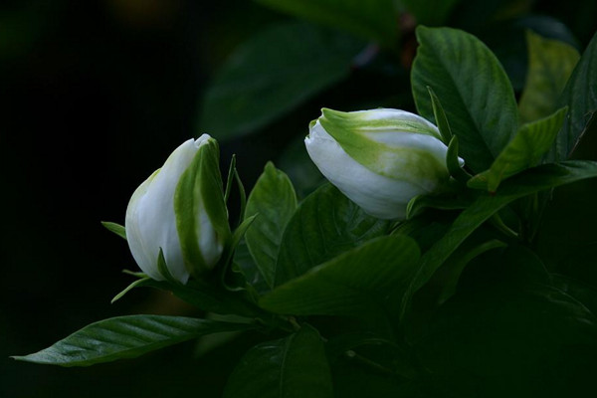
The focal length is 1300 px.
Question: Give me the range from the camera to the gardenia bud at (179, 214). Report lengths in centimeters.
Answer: It's about 27.7cm away.

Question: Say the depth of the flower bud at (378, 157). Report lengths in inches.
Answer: 10.7in or so.

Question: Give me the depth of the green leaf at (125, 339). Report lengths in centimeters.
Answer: Maybe 28.8cm.

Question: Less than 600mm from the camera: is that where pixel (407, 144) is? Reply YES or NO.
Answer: YES.

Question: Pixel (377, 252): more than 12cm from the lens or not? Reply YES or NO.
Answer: YES.

